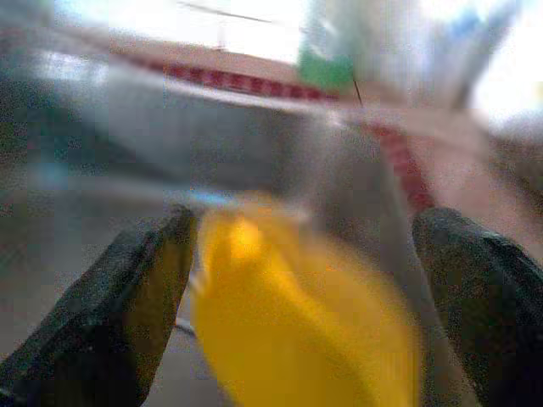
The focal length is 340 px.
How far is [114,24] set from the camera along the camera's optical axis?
1.195 feet

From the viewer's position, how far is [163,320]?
0.08 meters

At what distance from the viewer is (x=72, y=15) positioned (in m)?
0.36

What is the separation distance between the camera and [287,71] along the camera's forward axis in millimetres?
365

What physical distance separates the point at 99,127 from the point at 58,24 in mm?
134

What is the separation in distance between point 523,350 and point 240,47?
1.249 feet

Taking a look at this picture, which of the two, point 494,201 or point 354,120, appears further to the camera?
point 354,120

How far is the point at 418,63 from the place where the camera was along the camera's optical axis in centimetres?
31.6

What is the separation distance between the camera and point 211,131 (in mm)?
333

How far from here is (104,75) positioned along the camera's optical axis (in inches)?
12.50

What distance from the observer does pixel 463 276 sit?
0.08 m

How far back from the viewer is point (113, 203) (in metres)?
0.37

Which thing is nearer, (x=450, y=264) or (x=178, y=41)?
(x=450, y=264)

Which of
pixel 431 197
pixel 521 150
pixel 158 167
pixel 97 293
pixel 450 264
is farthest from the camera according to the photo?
pixel 158 167

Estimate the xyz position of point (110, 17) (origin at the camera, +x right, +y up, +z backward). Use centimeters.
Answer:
(-16.8, 19.3, -36.1)

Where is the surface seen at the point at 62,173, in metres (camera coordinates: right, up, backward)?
(-0.219, 0.027, -0.361)

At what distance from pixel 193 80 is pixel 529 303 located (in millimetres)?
322

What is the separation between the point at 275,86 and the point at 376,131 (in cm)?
11.0

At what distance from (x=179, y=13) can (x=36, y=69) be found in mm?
149

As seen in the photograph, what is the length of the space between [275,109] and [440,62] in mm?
161

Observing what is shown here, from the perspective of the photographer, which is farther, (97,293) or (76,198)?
(76,198)

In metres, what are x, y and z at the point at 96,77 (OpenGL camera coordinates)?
(-0.159, 0.111, -0.312)

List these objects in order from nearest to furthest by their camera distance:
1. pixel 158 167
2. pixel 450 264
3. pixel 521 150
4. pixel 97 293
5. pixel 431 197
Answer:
pixel 97 293 → pixel 450 264 → pixel 431 197 → pixel 521 150 → pixel 158 167
